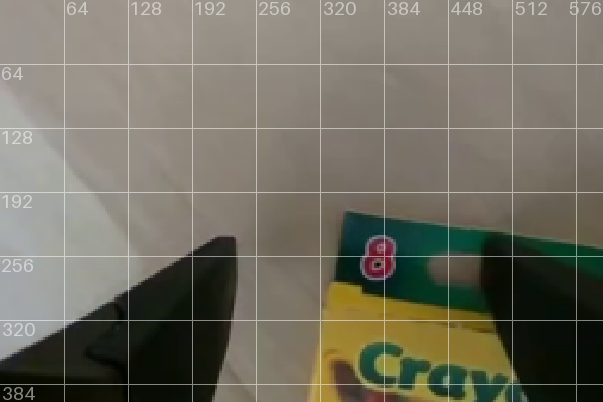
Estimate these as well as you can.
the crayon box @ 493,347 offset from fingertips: 2.5 centimetres right; 1.3 centimetres down; 1.3 centimetres back.
